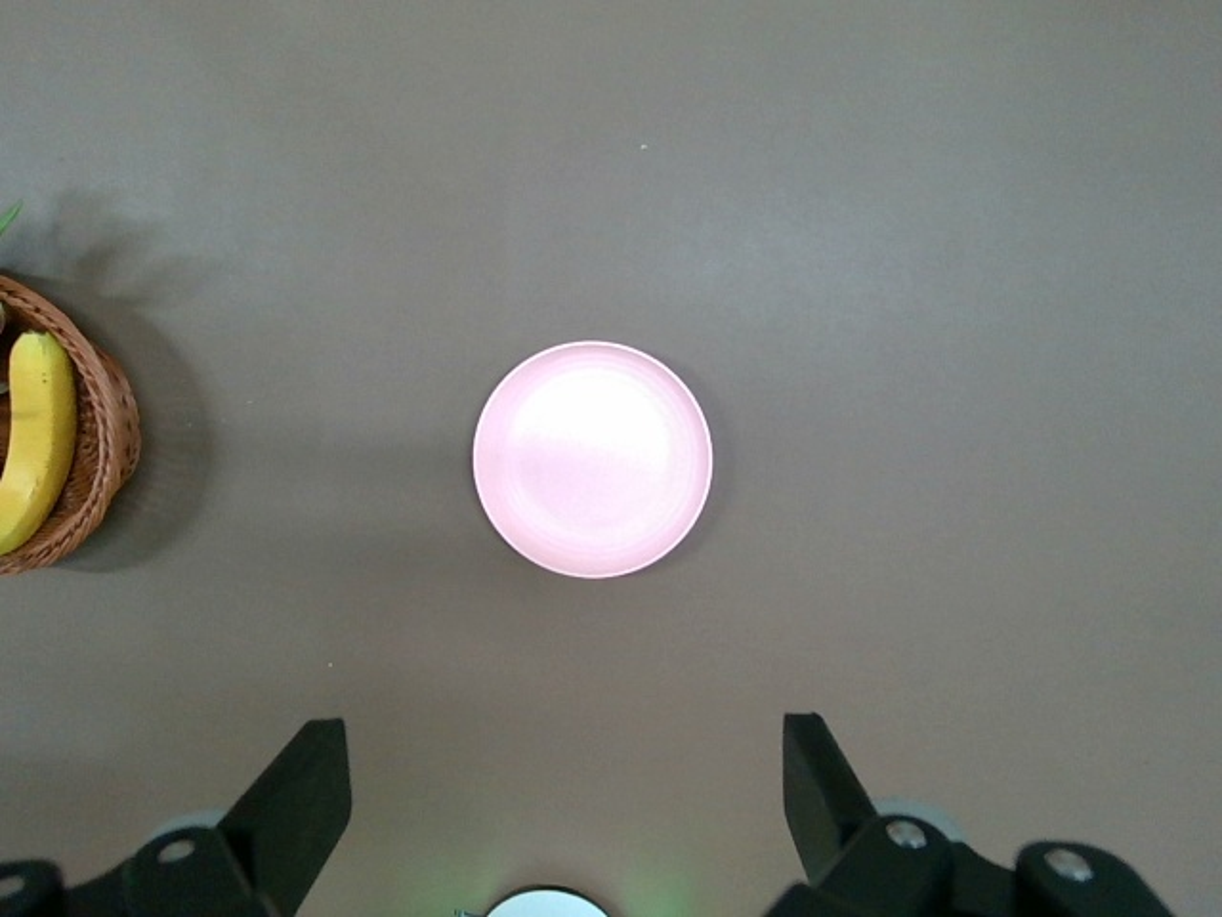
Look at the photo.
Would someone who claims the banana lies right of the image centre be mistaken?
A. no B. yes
B
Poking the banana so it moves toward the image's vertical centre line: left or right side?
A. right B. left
B
